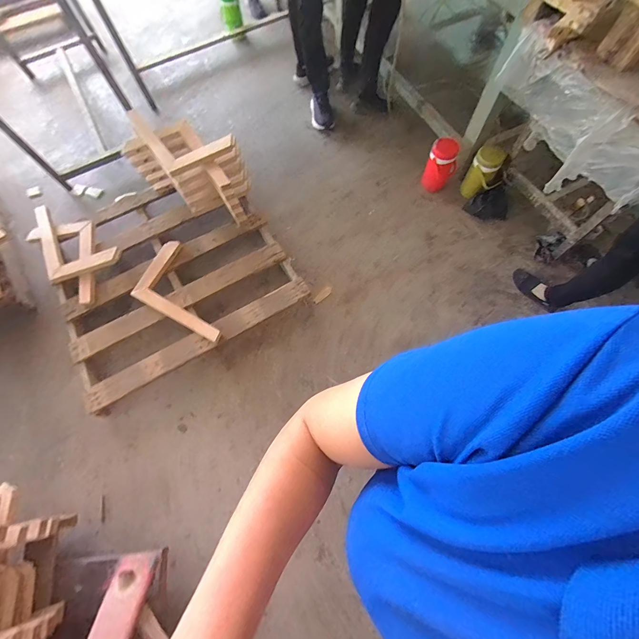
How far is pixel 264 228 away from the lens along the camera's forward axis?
1423 mm

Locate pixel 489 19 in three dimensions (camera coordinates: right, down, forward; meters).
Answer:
(0.889, -1.572, 1.640)

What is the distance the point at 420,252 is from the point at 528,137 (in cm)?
57.6

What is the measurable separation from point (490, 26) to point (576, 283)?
147.1cm

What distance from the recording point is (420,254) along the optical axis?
4.890 feet

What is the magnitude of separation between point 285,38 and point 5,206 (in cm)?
170.0

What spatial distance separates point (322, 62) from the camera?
1419mm

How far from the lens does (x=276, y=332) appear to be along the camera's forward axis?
1.34 metres

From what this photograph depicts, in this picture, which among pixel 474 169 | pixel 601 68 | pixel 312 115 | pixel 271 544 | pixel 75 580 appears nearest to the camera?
pixel 271 544

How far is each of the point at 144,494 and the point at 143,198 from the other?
51.05 inches

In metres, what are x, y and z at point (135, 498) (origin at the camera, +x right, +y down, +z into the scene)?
(-0.669, 0.651, 1.141)

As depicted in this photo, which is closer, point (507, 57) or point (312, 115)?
point (507, 57)

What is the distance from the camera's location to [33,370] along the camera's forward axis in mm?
1379

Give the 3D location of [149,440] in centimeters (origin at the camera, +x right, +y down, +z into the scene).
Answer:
(-66.0, 47.1, 121.8)

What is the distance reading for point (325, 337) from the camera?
4.462 ft

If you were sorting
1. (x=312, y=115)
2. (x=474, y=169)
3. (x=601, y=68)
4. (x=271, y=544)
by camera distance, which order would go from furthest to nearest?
1. (x=312, y=115)
2. (x=474, y=169)
3. (x=601, y=68)
4. (x=271, y=544)

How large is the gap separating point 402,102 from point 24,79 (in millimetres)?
2187

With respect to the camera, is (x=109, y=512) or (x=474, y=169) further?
(x=474, y=169)

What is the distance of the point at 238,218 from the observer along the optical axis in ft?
4.56

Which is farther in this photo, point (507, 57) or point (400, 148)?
point (400, 148)

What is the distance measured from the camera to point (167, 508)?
1.12 meters

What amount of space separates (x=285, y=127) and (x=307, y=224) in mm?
590

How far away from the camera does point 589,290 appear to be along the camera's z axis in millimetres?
1290
